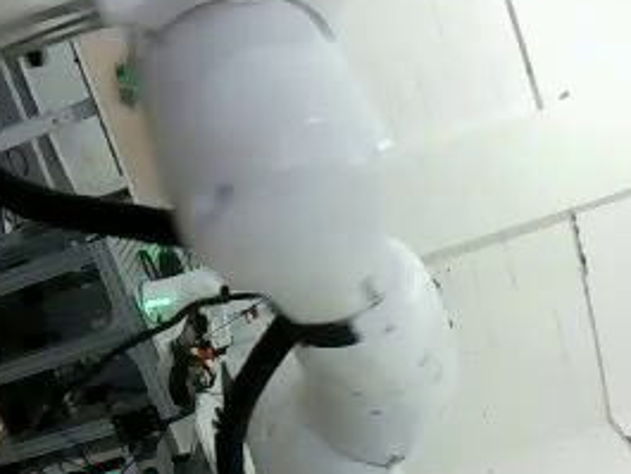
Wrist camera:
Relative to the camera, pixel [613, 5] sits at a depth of 13 ft.
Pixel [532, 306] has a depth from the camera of 14 ft.
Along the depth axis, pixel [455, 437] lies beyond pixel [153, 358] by 6 ft.
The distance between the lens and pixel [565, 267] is 14 ft.
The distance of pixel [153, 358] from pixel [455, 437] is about 8 ft.
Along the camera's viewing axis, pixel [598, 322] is 14 ft out.
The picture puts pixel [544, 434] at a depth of 15 ft.
